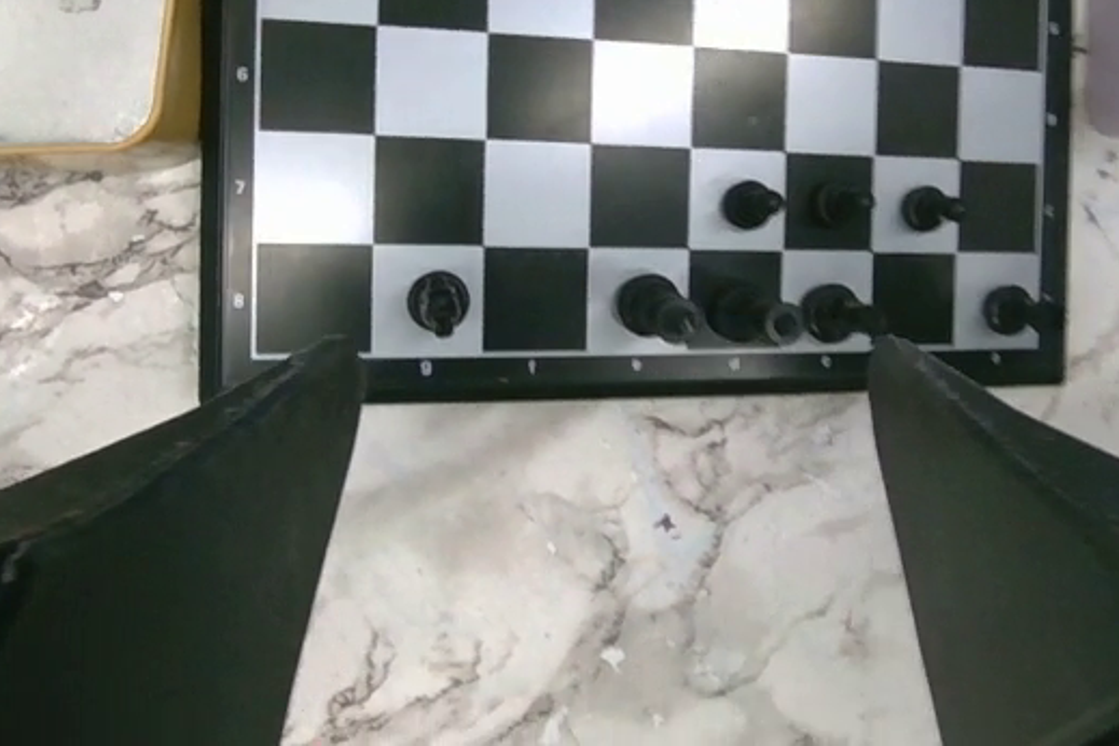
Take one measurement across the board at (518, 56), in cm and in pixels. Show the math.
Physical size ≈ 27.6 cm
Opposite edges: (210, 56), (1068, 56)
Size in the image = 1068 - 210 = 858 px
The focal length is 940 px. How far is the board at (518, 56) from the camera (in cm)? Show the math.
Depth = focal length × physical size / size in the image = 940 × 27.6 / 858 = 30.2 cm
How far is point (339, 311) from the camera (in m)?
0.267
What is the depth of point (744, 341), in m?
0.295
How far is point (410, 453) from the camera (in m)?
0.289
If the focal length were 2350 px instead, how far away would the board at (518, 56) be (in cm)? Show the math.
Depth = focal length × physical size / size in the image = 2350 × 27.6 / 858 = 75.6 cm
